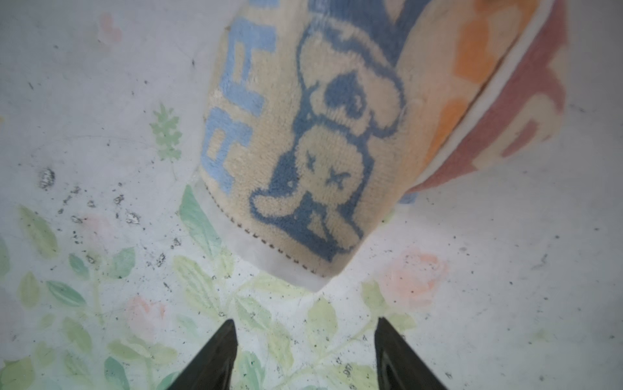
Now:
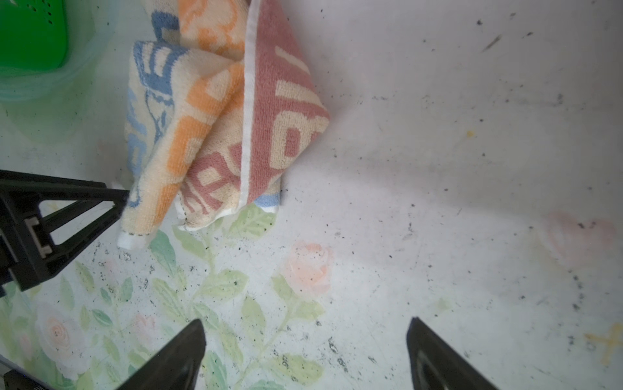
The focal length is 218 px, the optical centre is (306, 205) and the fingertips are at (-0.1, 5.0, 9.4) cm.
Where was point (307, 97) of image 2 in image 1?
[567, 85]
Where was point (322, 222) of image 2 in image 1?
[450, 232]
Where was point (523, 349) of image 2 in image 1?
[590, 377]
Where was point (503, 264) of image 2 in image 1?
[611, 307]
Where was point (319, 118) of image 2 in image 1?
[562, 118]
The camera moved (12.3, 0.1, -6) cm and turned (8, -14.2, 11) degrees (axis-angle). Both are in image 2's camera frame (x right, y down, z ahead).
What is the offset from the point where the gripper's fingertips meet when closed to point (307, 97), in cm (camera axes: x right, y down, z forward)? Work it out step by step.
Match in image 1: (567, 85)
Lens distortion: small
Corrected for the turn = (567, 85) rotated by (-8, 14.2, -11) degrees = (673, 17)
Parallax in x = 673 − 307 = 366 px
Pixels from centre = 673 − 306 = 367 px
Depth = (focal length × move right − pixels from centre × move ahead) ÷ parallax = (218 × 12.3 − 367 × (-6)) ÷ 366 = (2681.4 − (-2202)) ÷ 366 = 4883.4 ÷ 366 = 13.3 cm
Right of the camera ≈ 0.1 cm
Down from the camera ≈ -6.2 cm
From the fingertips = (right, down, depth) − fingertips = (0.1, -6.2, 13.3) − (-0.1, 5.0, 9.4) = (0.2, -11.2, 3.9) cm
Between the fingers? no
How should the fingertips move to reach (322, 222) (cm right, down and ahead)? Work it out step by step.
Match in image 1: (450, 232)
Lens distortion: small
Corrected for the turn = (450, 232) rotated by (-8, 14.2, -11) degrees = (557, 232)
Parallax in x = 557 − 322 = 235 px
Pixels from centre = 557 − 306 = 251 px
Depth = (focal length × move right − pixels from centre × move ahead) ÷ parallax = (218 × 12.3 − 251 × (-6)) ÷ 235 = (2681.4 − (-1506)) ÷ 235 = 4187.4 ÷ 235 = 17.8 cm
Right of the camera ≈ 1.4 cm
Down from the camera ≈ 1.2 cm
From the fingertips = (right, down, depth) − fingertips = (1.4, 1.2, 17.8) − (-0.1, 5.0, 9.4) = (1.5, -3.8, 8.4) cm
Between the fingers? no
